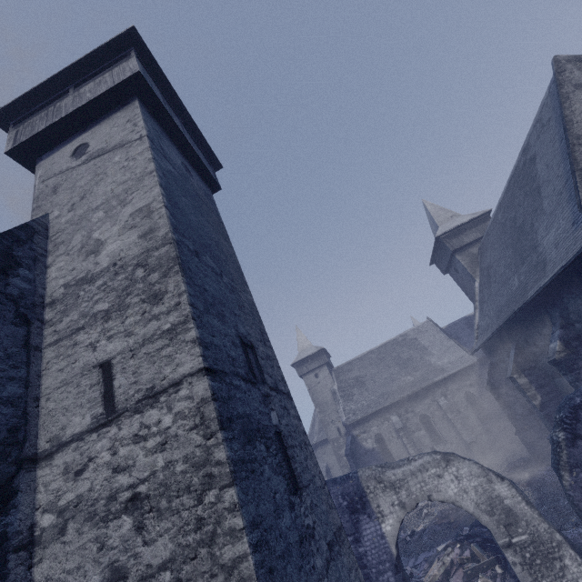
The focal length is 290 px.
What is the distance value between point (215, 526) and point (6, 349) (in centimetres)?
374

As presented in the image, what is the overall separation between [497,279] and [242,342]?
1662 cm

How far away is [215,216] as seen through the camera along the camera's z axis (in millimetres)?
8336

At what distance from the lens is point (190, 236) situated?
5.45 meters

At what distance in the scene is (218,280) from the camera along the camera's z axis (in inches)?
224

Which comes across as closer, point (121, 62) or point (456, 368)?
point (121, 62)

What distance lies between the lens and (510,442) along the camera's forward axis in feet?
75.9

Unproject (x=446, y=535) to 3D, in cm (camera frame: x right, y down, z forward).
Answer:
(735, 1150, 1371)

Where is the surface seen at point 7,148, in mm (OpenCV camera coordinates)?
(-6825, -3429, 7012)

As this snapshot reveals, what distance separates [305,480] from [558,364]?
37.2 ft

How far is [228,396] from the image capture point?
3.70m

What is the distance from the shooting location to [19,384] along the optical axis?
3967 millimetres

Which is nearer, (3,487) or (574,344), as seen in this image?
(3,487)

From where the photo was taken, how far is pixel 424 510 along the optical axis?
59.3ft

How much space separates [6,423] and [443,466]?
10.7 metres

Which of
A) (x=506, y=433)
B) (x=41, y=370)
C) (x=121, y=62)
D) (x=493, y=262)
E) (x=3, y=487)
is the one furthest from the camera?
(x=506, y=433)

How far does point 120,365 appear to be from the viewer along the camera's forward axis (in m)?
3.89

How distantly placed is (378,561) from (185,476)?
31.1 feet

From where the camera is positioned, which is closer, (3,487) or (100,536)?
(100,536)

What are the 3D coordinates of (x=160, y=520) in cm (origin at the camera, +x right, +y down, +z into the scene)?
(-132, 232, 294)

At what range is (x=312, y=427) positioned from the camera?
3588 centimetres

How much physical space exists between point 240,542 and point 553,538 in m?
9.90

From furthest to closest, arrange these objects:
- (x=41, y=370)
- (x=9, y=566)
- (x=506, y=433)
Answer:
(x=506, y=433)
(x=41, y=370)
(x=9, y=566)
